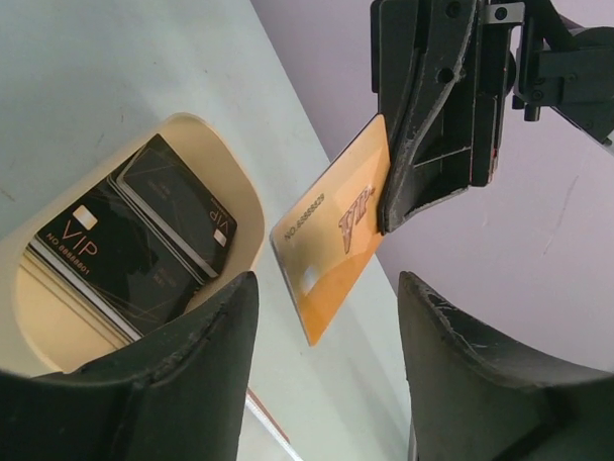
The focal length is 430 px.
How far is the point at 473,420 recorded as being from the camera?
65 millimetres

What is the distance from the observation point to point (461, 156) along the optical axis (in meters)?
0.235

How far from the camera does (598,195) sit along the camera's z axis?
601 mm

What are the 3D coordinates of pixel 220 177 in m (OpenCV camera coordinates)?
(-0.060, -0.037, 0.309)

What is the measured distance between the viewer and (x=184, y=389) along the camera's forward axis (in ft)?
0.238

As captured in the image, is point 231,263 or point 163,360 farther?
point 231,263

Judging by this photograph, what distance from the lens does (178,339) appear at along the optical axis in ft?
0.293

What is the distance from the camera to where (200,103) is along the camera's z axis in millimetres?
377

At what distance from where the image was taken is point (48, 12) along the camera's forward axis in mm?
265

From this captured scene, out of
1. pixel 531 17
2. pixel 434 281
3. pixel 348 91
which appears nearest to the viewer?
pixel 531 17

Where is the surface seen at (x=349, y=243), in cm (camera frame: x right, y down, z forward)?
(1.7, 0.5, 16.9)

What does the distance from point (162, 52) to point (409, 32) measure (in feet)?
0.726

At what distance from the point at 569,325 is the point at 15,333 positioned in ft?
2.544

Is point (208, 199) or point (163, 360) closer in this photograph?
point (163, 360)

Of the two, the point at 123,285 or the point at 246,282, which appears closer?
the point at 246,282

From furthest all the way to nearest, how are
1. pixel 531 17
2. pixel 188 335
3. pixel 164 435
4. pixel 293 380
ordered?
pixel 293 380
pixel 531 17
pixel 188 335
pixel 164 435

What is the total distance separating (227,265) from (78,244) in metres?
0.101

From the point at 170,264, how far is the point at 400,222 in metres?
0.138

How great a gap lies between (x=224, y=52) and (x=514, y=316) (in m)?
0.612

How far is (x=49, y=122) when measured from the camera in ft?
0.785

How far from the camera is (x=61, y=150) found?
0.784 ft

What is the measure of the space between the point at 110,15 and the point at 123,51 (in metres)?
0.027

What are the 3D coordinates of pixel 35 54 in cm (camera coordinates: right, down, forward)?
(-14.9, -9.7, 24.6)
